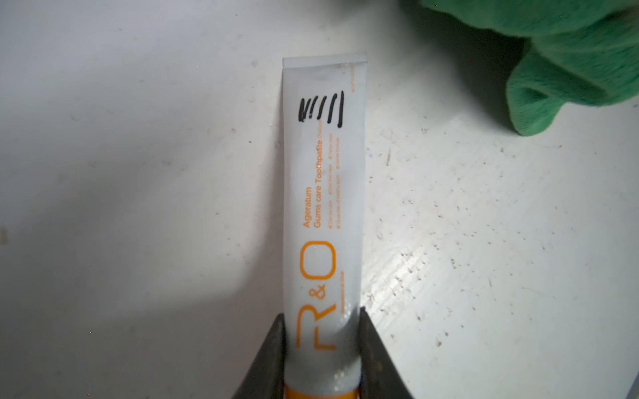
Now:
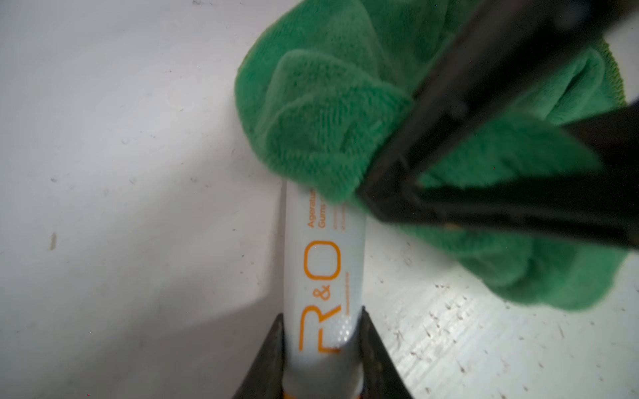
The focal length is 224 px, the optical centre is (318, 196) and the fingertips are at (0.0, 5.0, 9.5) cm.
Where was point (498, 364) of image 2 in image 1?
[445, 311]
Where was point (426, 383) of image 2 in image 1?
[391, 331]
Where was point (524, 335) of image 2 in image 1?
[464, 287]
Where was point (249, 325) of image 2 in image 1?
[241, 310]
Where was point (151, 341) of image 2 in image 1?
[142, 326]
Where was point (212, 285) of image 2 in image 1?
[198, 268]
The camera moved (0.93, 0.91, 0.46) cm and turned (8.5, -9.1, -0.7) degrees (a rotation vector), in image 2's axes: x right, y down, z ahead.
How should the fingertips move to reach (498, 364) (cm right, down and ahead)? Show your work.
In image 1: (445, 311)
Lens distortion: small, but non-square pixels can throw off triangulation
Estimated depth ≈ 9.7 cm
Right of the camera ≈ 7.9 cm
Down from the camera ≈ 6.9 cm
Offset = (right, down, depth) - fingertips = (7.9, 6.9, 9.7) - (0.0, 5.0, 9.5) = (7.9, 1.9, 0.2) cm
If I closed now, would that point be between the fingertips? no
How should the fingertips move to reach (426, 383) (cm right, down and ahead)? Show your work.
In image 1: (391, 331)
Lens distortion: small
Without the rotation = (391, 331) rotated by (-8.5, 9.1, 0.7) degrees = (442, 395)
Shift in x = 442 - 426 = 16 px
Pixels from centre = 442 - 318 = 124 px
Depth = (focal length * move right - pixels from centre * move ahead) / shift = (224 * 0.93 - 124 * 0.46) / 16 = (208.32 - 57.04) / 16 = 151.28 / 16 = 9.5 cm
Right of the camera ≈ 4.6 cm
Down from the camera ≈ 7.4 cm
Offset = (right, down, depth) - fingertips = (4.6, 7.4, 9.5) - (0.0, 5.0, 9.5) = (4.6, 2.4, 0.0) cm
If I closed now, would that point be between the fingertips? no
